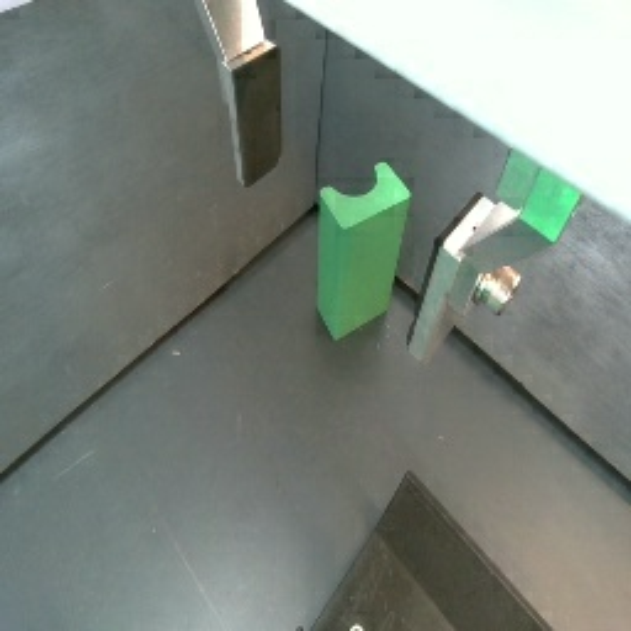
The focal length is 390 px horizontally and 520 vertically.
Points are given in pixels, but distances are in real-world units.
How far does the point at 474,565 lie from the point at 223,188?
297mm

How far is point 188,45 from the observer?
0.34m

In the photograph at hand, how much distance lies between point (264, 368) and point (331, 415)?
0.06 m

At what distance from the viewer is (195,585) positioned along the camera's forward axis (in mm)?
252

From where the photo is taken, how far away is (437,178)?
0.35 meters

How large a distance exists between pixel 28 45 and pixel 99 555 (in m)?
0.28

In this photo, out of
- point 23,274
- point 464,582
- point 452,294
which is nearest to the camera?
point 452,294

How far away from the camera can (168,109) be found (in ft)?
1.08

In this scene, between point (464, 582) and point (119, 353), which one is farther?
point (119, 353)

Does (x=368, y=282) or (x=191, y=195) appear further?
(x=191, y=195)

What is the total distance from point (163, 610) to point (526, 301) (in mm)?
314

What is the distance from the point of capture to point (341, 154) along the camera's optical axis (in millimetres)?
398

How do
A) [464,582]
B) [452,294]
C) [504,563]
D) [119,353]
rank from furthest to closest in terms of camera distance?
[119,353]
[504,563]
[464,582]
[452,294]

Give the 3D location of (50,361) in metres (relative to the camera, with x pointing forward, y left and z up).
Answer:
(0.290, 0.196, -0.025)

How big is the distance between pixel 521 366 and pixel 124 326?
324mm

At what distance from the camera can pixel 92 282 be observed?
0.994 feet

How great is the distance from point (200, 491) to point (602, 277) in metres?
0.32

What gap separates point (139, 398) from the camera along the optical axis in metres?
0.32

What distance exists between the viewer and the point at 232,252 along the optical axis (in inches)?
14.30

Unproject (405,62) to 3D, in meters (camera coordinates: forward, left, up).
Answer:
(0.073, -0.019, 0.037)

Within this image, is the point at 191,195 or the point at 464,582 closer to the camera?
the point at 464,582

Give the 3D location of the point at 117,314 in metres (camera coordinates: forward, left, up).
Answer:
(0.313, 0.156, 0.002)

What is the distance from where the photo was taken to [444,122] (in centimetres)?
34.5
